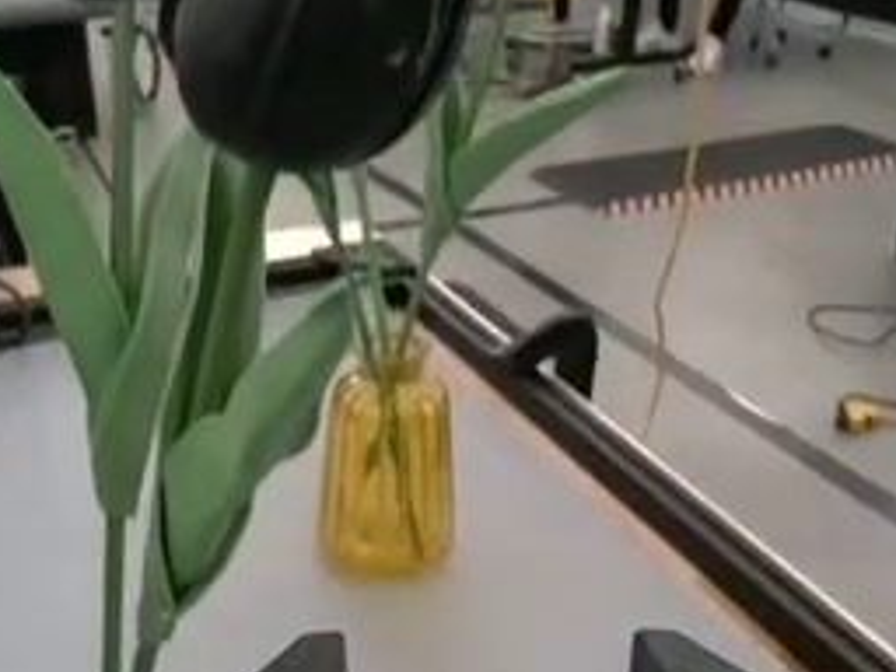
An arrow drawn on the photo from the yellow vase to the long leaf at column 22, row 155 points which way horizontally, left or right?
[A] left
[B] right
A
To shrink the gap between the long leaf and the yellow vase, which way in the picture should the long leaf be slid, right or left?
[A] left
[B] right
B
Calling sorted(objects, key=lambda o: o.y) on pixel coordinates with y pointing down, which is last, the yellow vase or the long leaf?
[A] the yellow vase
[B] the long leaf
A
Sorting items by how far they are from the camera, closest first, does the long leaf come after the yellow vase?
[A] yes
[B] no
B
